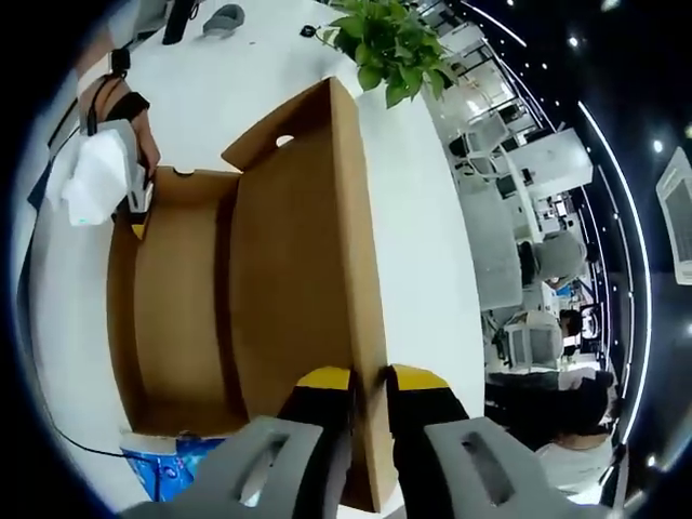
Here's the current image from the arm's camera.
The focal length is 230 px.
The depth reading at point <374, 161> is 52.9 centimeters.
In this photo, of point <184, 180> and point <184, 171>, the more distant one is point <184, 171>.
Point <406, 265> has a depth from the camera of 51.4 centimeters.
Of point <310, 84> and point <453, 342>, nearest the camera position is point <310, 84>.
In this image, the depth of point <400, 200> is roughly 55.5 centimeters.
